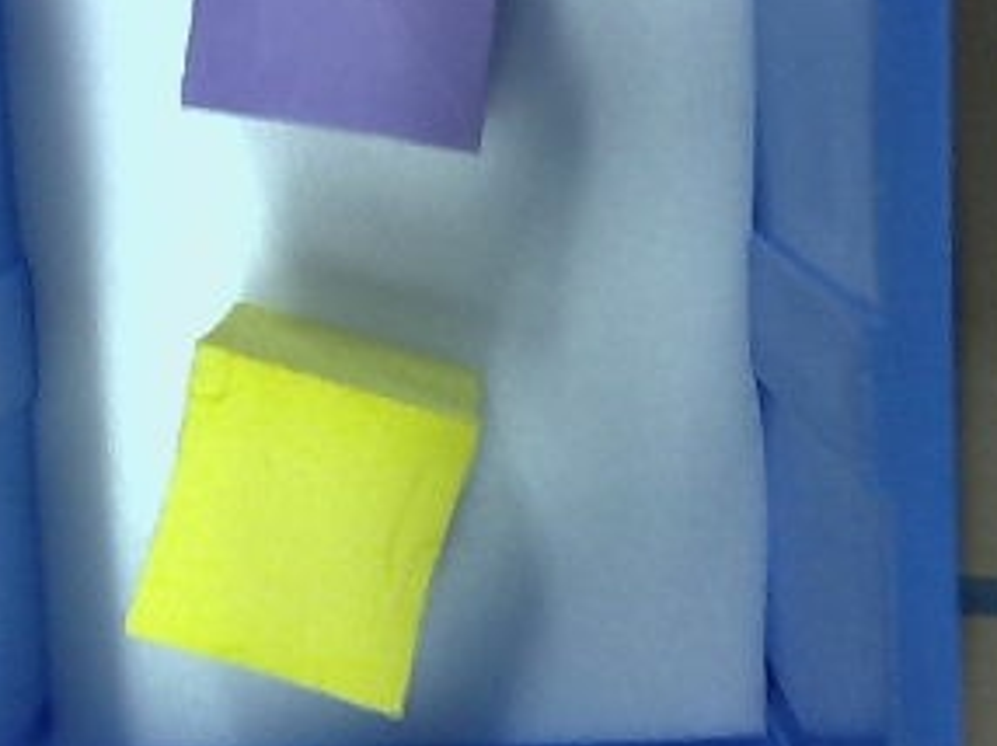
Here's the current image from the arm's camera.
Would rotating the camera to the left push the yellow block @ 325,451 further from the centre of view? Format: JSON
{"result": "no"}
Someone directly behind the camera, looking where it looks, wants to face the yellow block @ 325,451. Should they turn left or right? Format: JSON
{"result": "left"}
